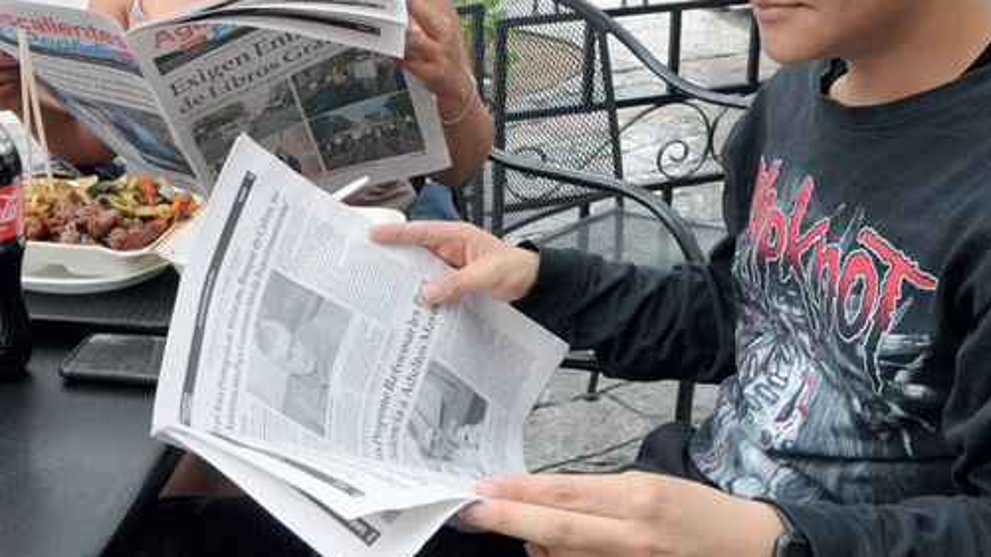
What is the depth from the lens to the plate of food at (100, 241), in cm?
178.3
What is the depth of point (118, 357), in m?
1.525
